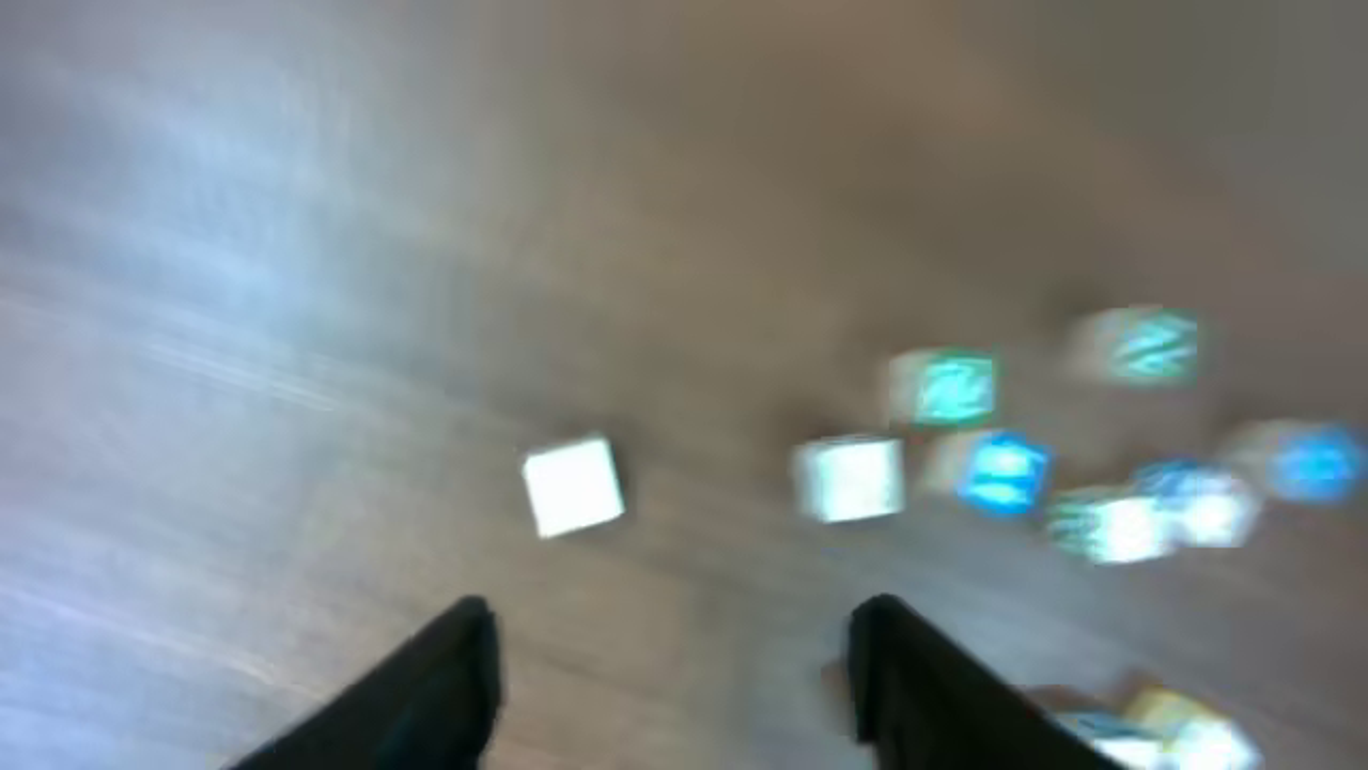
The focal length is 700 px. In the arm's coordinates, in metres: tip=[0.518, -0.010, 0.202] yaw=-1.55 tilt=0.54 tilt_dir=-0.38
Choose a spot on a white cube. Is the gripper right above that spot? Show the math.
White cube: at (573, 486)
Going straight down, the gripper lands at: (575, 487)
Gap right in the image ≈ -0.001 m
Gap up in the image ≈ 0.000 m
Image right, in the arm's axes = (cos(yaw), sin(yaw)) = (cos(-1.55), sin(-1.55)) = (0.021, -1.000)
Image up, in the arm's axes = (-sin(yaw), cos(yaw)) = (1.000, 0.021)
Move = gap right × image right + gap up × image up = -0.001 × (0.021, -1.000) + 0.000 × (1.000, 0.021) = (0.000, 0.001) m
Target = tip + move = (0.518, -0.010) + (0.000, 0.001) = (0.518, -0.009) m
Length of the move = √(0.000² + 0.001²) = 0.001 m
Lined up (within 0.02 m)? 0.001 < 0.02, so yes
